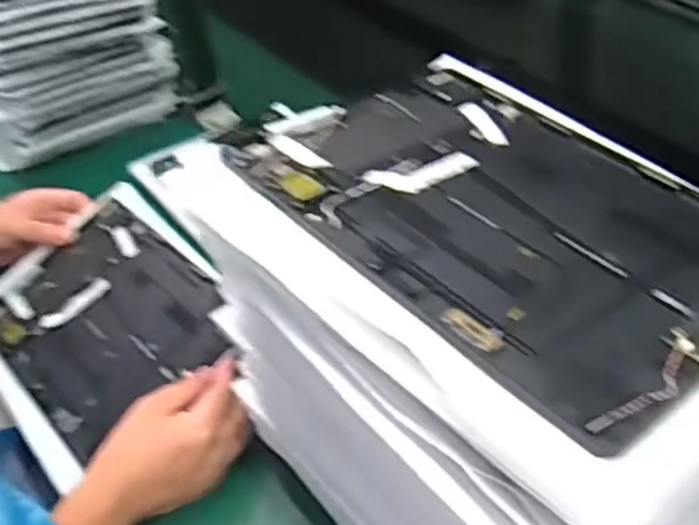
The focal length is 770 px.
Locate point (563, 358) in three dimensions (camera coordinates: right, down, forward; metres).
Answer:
(0.083, 0.037, 0.292)

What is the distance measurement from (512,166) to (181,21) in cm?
65.5

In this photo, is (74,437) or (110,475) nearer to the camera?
(110,475)

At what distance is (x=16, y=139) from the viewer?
0.913m

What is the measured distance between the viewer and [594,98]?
1434mm

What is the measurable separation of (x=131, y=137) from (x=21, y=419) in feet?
1.547

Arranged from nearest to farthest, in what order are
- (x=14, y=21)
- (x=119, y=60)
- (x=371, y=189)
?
(x=371, y=189), (x=14, y=21), (x=119, y=60)

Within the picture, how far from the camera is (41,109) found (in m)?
0.920

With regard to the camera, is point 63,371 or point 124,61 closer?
point 63,371

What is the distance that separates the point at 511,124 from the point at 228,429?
0.983 feet

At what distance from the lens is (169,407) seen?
1.858 ft

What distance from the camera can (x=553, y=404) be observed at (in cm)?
27.2

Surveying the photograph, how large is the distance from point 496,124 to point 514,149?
2.6 centimetres

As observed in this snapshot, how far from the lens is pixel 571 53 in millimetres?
1421

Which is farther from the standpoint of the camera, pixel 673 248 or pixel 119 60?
pixel 119 60

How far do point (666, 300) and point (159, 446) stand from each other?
1.189 feet

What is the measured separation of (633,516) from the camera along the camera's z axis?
0.844ft

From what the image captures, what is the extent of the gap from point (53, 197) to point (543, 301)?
0.607m

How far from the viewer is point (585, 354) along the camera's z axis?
293mm

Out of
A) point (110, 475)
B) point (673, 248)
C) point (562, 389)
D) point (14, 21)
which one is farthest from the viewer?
point (14, 21)

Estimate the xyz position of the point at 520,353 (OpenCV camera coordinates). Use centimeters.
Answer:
(6.6, 3.5, 29.5)

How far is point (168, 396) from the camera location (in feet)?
1.895

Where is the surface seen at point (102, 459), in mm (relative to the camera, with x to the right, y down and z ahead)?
(-166, 134, 548)
